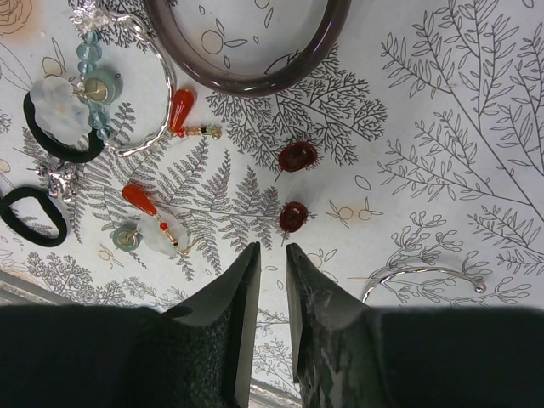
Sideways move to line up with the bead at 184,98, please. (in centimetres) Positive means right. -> -3.8
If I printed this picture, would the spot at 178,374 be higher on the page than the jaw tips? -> no
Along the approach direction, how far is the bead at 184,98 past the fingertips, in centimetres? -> 4.5
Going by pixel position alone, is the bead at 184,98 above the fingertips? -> yes
